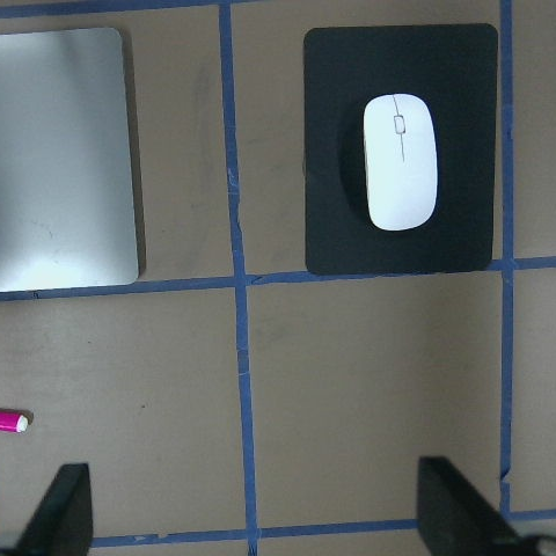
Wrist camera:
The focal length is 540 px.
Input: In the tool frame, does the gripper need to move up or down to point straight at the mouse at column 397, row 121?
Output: up
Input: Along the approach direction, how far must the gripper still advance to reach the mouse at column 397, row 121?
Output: 11.7 in
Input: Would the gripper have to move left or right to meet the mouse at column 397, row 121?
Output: right
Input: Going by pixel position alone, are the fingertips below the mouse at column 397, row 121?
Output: yes
